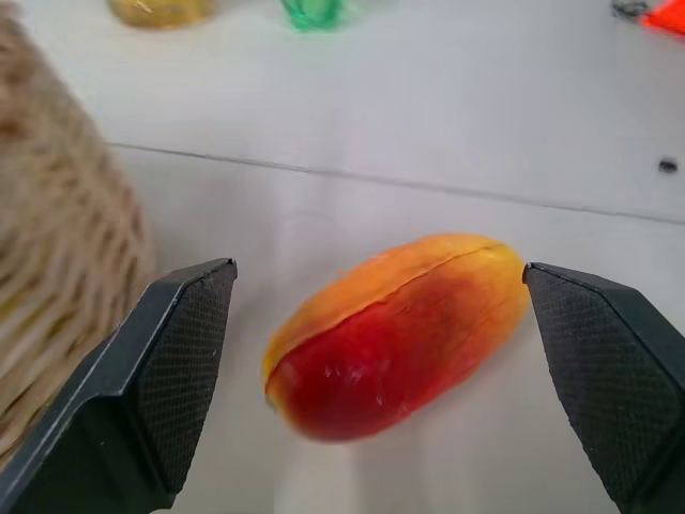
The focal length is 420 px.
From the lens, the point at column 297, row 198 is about 21.8 centimetres away.
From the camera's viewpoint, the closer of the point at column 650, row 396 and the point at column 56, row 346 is the point at column 650, row 396.
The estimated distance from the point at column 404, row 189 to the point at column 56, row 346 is 16.4 centimetres.
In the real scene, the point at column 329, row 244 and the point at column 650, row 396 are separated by 14.8 centimetres, point to point.
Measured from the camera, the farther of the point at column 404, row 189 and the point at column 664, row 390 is the point at column 404, row 189.
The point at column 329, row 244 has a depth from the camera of 19.8 centimetres.
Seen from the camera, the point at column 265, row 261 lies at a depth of 19.2 centimetres.
